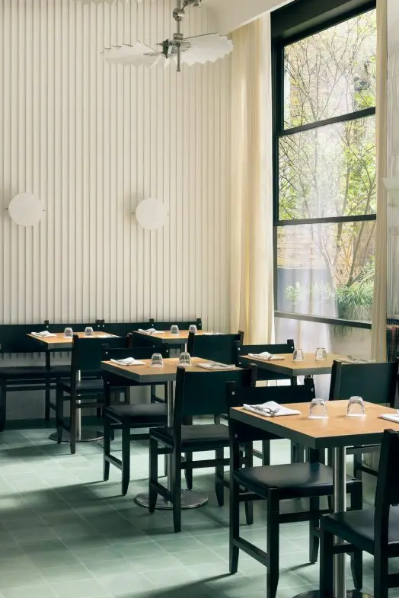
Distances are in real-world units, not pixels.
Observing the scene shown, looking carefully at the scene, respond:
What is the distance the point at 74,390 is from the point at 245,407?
307cm

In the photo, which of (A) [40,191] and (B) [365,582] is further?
(A) [40,191]

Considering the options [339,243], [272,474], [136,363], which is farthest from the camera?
[339,243]

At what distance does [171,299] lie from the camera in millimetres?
8808

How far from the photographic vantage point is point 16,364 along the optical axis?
27.4 feet

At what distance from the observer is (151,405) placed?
574cm

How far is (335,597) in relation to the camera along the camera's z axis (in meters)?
3.46

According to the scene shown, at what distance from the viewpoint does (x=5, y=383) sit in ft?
25.1

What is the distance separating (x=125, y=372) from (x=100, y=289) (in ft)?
10.6

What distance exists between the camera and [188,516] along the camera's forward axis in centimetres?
505

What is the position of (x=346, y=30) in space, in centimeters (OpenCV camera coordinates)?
(124, -226, 722)

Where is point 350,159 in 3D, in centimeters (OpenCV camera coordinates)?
(124, -114, 712)

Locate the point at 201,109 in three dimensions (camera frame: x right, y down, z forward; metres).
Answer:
(0.02, -1.92, 8.76)

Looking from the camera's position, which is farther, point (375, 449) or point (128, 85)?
point (128, 85)

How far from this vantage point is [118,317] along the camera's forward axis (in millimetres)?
8659

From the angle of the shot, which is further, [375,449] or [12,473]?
[12,473]

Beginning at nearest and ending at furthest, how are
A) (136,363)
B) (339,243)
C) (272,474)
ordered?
(272,474), (136,363), (339,243)

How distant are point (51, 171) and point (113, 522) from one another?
4332 mm

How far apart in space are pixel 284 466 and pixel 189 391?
0.87 metres

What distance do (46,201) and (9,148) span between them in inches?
24.0

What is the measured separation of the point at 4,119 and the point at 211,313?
2.78m

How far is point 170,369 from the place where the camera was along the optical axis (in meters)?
5.41

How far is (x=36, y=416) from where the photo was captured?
328 inches
